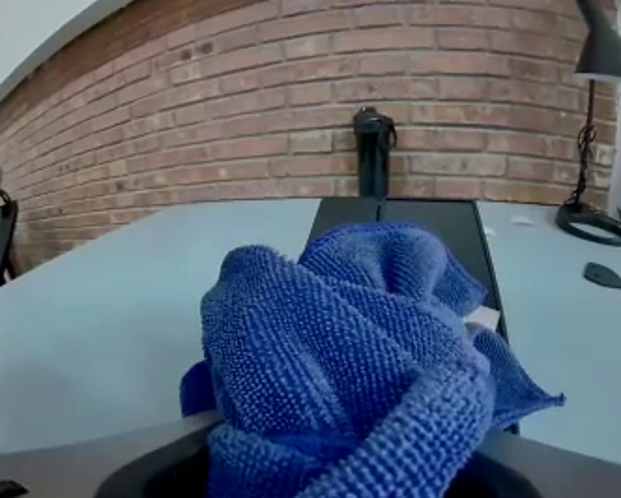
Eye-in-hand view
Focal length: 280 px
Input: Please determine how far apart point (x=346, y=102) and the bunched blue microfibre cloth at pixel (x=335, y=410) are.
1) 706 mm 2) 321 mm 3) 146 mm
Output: 1
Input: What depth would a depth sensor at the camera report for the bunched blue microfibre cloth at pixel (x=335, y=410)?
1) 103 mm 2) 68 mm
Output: 2
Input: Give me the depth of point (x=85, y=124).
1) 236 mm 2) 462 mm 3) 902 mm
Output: 3
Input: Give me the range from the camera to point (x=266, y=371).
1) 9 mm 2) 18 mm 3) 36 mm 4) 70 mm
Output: 4
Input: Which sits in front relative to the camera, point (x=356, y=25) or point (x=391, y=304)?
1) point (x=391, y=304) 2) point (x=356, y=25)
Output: 1
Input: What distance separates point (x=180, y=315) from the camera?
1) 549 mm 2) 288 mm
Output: 2
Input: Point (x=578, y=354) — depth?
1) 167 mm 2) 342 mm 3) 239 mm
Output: 1
